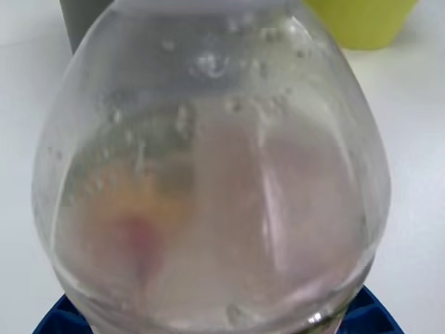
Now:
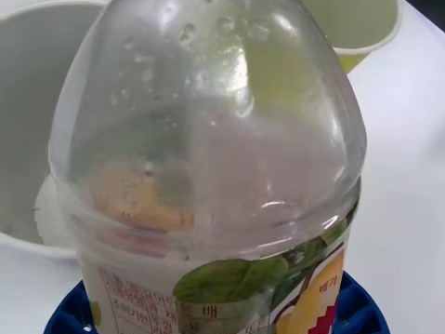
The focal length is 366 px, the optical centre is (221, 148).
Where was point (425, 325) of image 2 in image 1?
out of view
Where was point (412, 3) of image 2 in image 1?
out of view
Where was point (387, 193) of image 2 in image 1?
out of view
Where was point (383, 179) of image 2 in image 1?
out of view
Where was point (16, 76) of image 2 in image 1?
out of view
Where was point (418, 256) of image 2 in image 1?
out of view
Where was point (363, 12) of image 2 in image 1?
out of view
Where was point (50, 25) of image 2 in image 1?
out of view
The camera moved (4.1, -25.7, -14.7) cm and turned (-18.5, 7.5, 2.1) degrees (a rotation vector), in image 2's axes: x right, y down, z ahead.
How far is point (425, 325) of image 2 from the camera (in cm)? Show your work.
In image 1: out of view, so can't triangulate
Depth ≈ 46.8 cm
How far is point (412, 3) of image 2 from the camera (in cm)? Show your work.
In image 1: out of view, so can't triangulate
Depth ≈ 81.3 cm
